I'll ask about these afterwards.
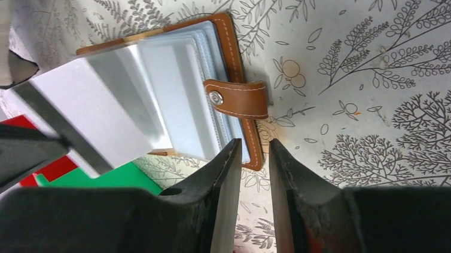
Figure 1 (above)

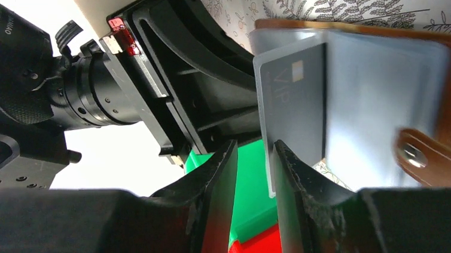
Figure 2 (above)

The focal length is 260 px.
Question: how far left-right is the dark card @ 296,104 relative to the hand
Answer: right: 2.5cm

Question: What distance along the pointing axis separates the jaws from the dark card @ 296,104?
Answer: 2.0cm

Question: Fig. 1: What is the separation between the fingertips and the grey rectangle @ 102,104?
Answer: 11.6cm

